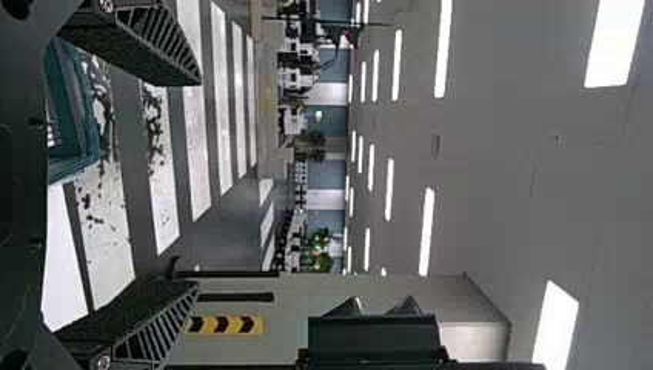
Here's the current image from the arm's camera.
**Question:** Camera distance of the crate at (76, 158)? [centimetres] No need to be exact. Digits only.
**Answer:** 44

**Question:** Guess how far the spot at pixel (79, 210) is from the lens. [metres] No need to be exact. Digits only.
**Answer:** 1.69

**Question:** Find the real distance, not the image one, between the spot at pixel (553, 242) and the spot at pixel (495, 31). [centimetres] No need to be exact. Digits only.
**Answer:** 182

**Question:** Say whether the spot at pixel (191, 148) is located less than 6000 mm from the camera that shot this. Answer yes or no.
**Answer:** Yes

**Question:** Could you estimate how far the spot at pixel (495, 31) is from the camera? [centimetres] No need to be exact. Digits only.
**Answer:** 281

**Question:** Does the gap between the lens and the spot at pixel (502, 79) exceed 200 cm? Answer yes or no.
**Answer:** Yes

